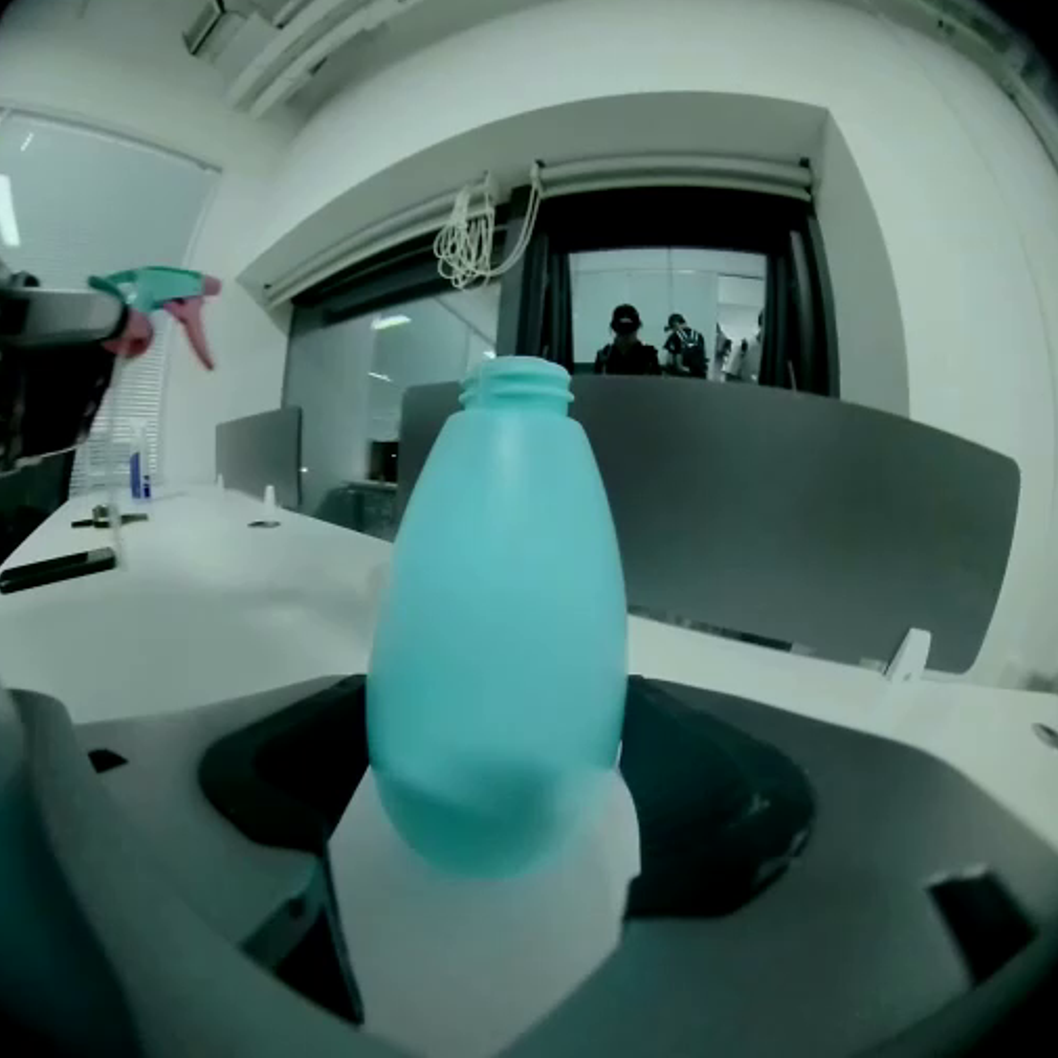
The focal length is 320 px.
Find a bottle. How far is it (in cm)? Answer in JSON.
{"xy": [497, 665], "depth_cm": 6.0}
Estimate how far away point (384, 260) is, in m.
1.011
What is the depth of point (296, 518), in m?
0.637
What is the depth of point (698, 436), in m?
0.259
